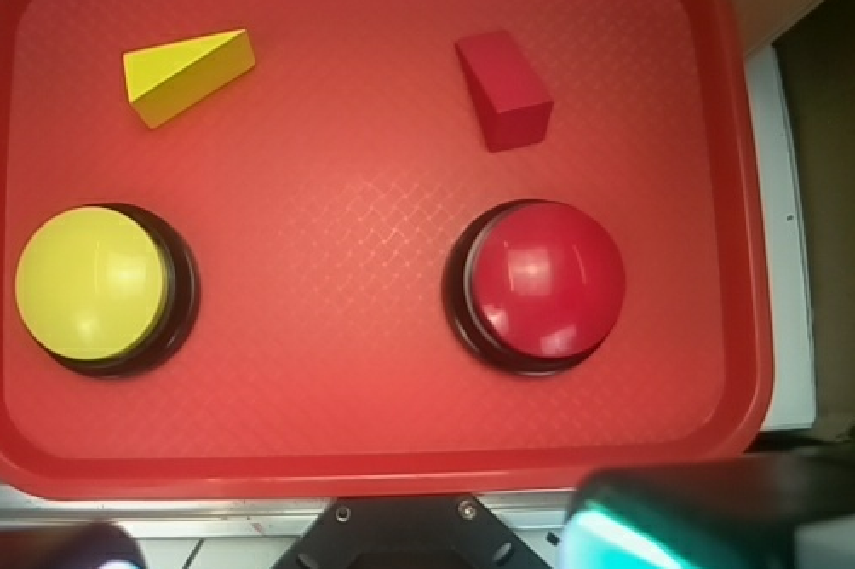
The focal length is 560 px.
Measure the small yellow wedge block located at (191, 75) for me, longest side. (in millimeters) ~66 millimeters
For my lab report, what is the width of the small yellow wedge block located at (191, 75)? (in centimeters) ~3.0 centimeters
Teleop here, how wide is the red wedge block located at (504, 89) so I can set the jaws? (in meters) ~0.033 meters
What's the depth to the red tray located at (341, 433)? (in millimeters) ~281 millimeters
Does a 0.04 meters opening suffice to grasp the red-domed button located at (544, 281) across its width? No
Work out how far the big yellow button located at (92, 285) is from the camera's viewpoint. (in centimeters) ~25.1 centimeters
